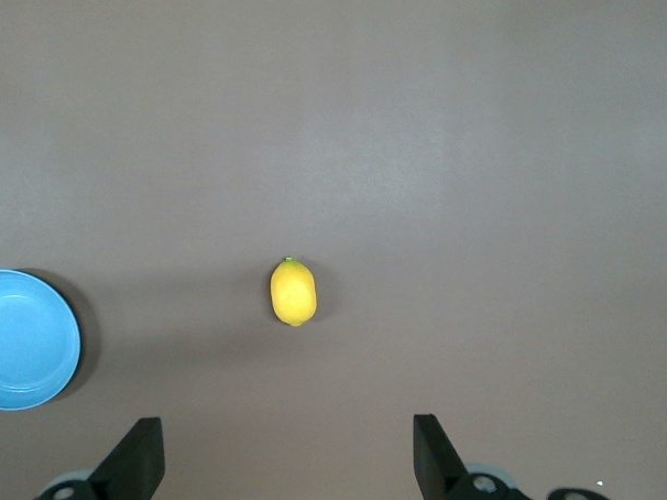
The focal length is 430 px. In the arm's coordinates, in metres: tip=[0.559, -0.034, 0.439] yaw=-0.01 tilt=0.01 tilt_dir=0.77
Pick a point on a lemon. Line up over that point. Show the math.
Lemon: at (294, 296)
Where the gripper would land: (303, 280)
Offset right in the image ≈ -0.012 m
Offset up in the image ≈ -0.019 m
Image right, in the arm's axes = (cos(yaw), sin(yaw)) = (cos(-0.01), sin(-0.01)) = (1.000, -0.010)
Image up, in the arm's axes = (-sin(yaw), cos(yaw)) = (0.010, 1.000)
Move = offset right × image right + offset up × image up = -0.012 × (1.000, -0.010) + (-0.019) × (0.010, 1.000) = (-0.012, -0.019) m
Target = tip + move = (0.559, -0.034) + (-0.012, -0.019) = (0.547, -0.053) m
Distance to move = √((-0.012)² + (-0.019)²) = 0.022 m
Already lined up (within 0.02 m)? 0.022 ≥ 0.02, so no
